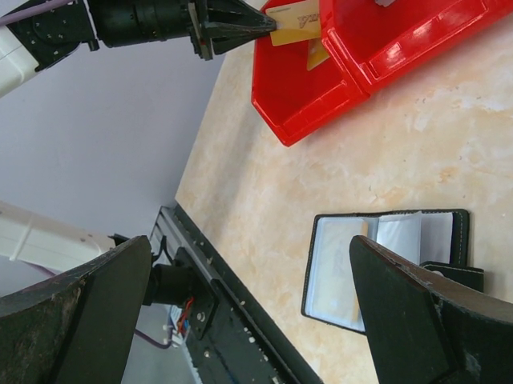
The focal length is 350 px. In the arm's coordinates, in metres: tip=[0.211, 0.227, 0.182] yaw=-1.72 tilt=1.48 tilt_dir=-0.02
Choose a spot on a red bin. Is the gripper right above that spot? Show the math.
Red bin: at (420, 34)
Where the gripper would land: (456, 298)
Offset right in the picture ≈ 0.056 m (measured parallel to the ground, though from here the point appears left of the landing spot)
Offset up in the picture ≈ 0.179 m
Picture right, in the arm's axes = (cos(yaw), sin(yaw)) = (cos(-1.72), sin(-1.72)) = (-0.149, -0.989)
Picture up, in the arm's axes = (-sin(yaw), cos(yaw)) = (0.989, -0.149)
Move = offset right × picture right + offset up × picture up = 0.056 × (-0.149, -0.989) + 0.179 × (0.989, -0.149) = (0.169, -0.082) m
Target = tip + move = (0.211, 0.227) + (0.169, -0.082) = (0.380, 0.145) m
Length of the move = √(0.169² + (-0.082)²) = 0.188 m
Lined up (within 0.02 m)? 0.188 ≥ 0.02, so no
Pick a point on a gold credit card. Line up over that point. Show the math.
Gold credit card: at (295, 16)
Where the gripper would land: (456, 298)
Offset right in the picture ≈ -0.051 m
Offset up in the picture ≈ 0.322 m
Picture right, in the arm's axes = (cos(yaw), sin(yaw)) = (cos(-1.72), sin(-1.72)) = (-0.149, -0.989)
Picture up, in the arm's axes = (-sin(yaw), cos(yaw)) = (0.989, -0.149)
Move = offset right × picture right + offset up × picture up = -0.051 × (-0.149, -0.989) + 0.322 × (0.989, -0.149) = (0.326, 0.002) m
Target = tip + move = (0.211, 0.227) + (0.326, 0.002) = (0.537, 0.229) m
Length of the move = √(0.326² + 0.002²) = 0.326 m
Lined up before the move (within 0.02 m)? 0.326 ≥ 0.02, so no
